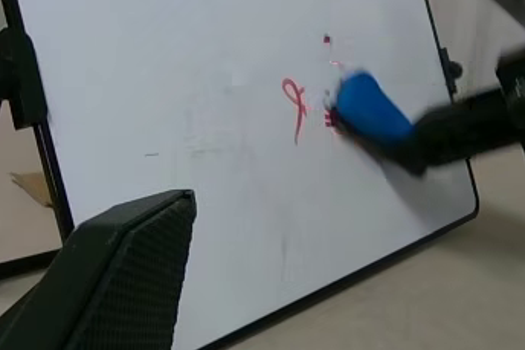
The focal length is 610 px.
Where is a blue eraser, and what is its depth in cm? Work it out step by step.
Pixel: (365, 109)
Edges: (344, 81), (394, 143)
Span in the image = sqrt((394 - 344)**2 + (143 - 81)**2) = 80 px
True span ~ 4.4 cm
Distance from the camera = focal length * true span / span in the image = 610 * 4.4 / 80 = 33.5 cm
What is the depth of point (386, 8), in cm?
38.3
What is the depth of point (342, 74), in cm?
33.7
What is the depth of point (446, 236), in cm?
40.3
